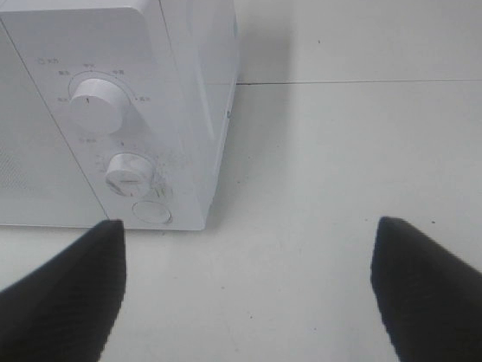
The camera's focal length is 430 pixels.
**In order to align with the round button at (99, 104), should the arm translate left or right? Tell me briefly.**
Left!

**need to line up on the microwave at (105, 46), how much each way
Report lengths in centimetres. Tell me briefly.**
8.8 centimeters left and 2.7 centimeters up in the tool frame.

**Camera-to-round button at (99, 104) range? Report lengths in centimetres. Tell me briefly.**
About 29.1 centimeters.

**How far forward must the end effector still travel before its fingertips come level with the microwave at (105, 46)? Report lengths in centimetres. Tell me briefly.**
Close to 18.1 centimeters.

